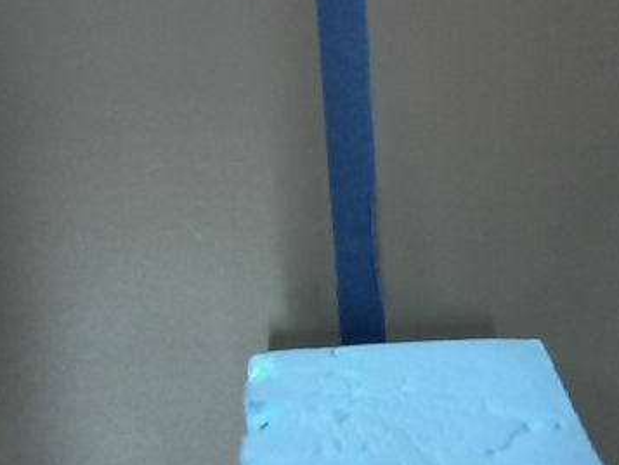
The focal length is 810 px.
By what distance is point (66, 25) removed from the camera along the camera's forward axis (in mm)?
169

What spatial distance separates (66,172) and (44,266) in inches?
0.84

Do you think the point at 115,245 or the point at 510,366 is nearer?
the point at 510,366

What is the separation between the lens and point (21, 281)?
0.179 m

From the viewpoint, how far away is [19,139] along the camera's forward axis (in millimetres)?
174

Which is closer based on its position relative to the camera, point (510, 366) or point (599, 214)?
point (510, 366)

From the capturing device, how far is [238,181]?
0.569 feet

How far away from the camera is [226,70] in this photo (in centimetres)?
17.0

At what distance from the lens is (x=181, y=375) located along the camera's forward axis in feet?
0.595

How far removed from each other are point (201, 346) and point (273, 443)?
53 mm

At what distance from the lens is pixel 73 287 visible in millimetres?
179

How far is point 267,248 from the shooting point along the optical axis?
17.6cm

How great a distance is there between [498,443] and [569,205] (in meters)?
0.065

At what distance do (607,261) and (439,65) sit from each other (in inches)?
2.22

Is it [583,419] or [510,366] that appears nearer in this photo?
[510,366]

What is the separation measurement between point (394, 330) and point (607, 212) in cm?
5.3

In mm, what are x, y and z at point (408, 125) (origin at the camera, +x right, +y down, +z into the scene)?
(21, -22, 170)

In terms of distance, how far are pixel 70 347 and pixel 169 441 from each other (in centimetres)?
3.1

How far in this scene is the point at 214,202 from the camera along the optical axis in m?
0.174

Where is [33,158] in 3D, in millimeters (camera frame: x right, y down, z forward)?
(-58, -15, 174)

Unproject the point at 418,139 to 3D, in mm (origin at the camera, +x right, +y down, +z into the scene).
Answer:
(23, -20, 170)
